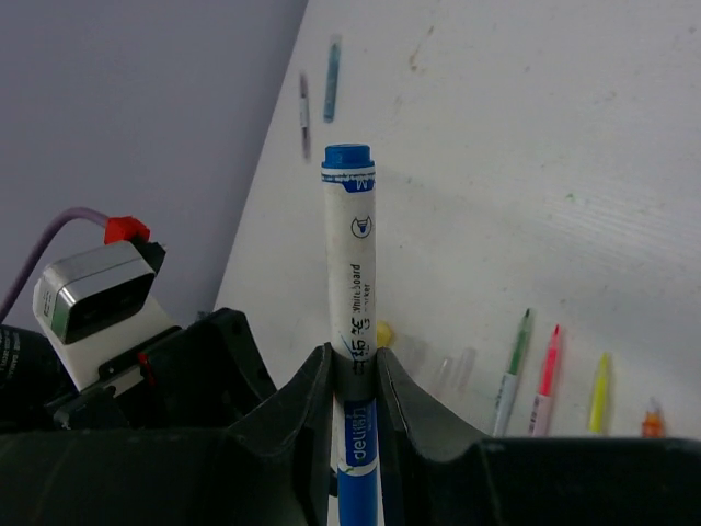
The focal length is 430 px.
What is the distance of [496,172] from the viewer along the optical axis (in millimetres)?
332

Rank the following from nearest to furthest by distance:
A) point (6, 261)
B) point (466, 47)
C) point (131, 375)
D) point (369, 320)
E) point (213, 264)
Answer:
point (369, 320) < point (131, 375) < point (466, 47) < point (6, 261) < point (213, 264)

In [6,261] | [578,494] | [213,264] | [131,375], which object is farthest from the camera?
[213,264]

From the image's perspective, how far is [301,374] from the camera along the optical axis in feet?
0.353

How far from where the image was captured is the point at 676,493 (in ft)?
0.102

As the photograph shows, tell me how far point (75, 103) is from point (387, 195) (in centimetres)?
44.8

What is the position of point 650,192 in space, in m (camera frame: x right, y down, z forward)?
(0.169, -0.045, 0.247)

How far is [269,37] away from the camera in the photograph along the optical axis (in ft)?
2.159

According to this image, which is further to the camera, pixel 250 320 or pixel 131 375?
pixel 250 320

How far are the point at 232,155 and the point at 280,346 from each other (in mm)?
337

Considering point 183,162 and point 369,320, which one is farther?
point 183,162

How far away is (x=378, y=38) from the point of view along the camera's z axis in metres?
0.483

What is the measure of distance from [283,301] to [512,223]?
332mm

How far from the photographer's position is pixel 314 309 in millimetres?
501

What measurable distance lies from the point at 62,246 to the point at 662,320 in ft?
2.317

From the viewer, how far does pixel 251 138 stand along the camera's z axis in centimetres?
70.1

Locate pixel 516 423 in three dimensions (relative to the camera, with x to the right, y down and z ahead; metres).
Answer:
(0.106, 0.104, 0.289)

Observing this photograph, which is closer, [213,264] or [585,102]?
[585,102]

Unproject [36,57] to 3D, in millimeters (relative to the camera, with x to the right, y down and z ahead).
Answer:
(-397, -261, 524)

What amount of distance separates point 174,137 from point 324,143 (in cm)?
25.7

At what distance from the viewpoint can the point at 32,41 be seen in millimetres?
517

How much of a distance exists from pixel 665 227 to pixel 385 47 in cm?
35.1

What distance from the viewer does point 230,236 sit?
2.447 ft
